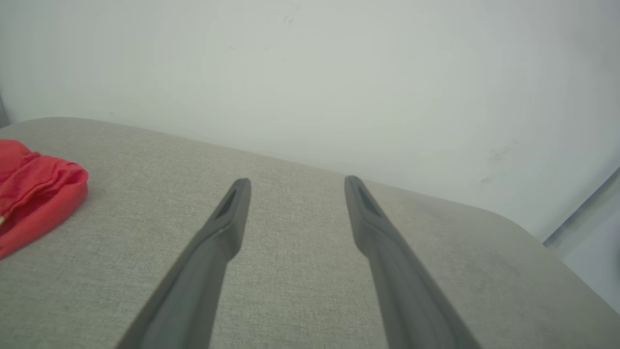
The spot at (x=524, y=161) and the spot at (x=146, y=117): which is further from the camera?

The spot at (x=524, y=161)

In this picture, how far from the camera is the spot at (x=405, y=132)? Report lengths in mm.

670mm

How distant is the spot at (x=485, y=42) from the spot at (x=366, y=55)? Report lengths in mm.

311mm

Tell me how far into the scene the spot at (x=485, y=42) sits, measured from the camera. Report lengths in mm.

577mm

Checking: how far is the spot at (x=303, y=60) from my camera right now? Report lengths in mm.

559mm

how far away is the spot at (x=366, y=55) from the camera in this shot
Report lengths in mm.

567mm

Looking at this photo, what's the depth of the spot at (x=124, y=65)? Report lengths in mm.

529mm

